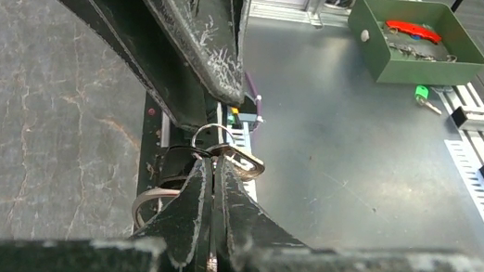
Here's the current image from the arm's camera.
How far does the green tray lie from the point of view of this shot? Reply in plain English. Its depth is about 70.0 cm.
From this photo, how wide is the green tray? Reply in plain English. About 22.8 cm, judging by the image.
